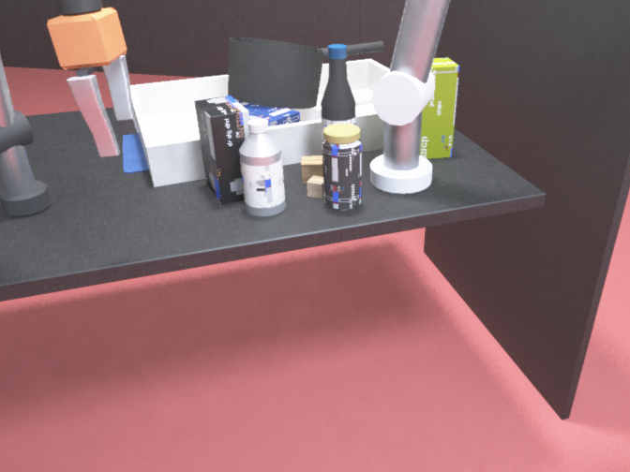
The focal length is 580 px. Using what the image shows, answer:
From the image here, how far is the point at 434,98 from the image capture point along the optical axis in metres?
1.051

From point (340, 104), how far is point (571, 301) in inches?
25.64

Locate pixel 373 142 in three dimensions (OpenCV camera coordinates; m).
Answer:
(0.117, -0.186, 1.150)

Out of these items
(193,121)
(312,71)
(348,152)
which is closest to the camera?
(348,152)

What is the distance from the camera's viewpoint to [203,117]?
933mm

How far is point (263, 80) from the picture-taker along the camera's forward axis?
1168 mm

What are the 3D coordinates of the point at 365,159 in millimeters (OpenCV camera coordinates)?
(97, -148, 1119)

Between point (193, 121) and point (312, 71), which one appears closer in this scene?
point (312, 71)

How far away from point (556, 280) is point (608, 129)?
0.365 metres

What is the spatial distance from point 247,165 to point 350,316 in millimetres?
858

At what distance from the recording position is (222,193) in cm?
96.2

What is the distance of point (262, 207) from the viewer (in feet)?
3.039

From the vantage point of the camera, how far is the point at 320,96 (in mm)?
1464

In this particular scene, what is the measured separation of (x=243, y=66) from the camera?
1177 mm

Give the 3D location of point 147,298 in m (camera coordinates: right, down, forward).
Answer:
(-0.501, 0.187, 1.775)

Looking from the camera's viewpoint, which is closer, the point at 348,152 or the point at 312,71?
the point at 348,152

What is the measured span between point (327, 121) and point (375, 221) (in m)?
0.200

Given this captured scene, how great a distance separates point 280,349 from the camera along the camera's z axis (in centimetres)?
154.8

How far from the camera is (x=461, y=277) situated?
168.2 centimetres

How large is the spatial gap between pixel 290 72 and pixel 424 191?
388 mm

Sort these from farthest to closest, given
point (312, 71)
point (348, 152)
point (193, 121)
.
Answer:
point (193, 121) > point (312, 71) > point (348, 152)

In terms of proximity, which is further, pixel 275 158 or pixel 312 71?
pixel 312 71

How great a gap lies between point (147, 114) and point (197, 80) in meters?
0.140
